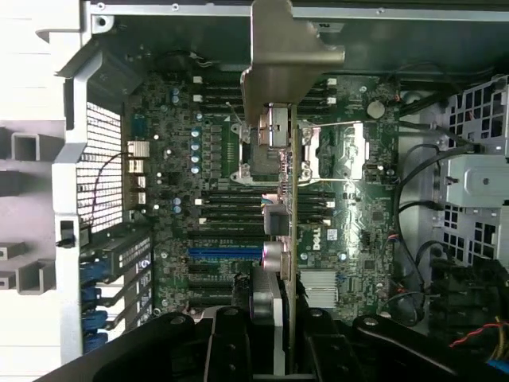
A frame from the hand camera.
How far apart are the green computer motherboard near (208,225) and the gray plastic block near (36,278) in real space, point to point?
About 8.3 in apart.
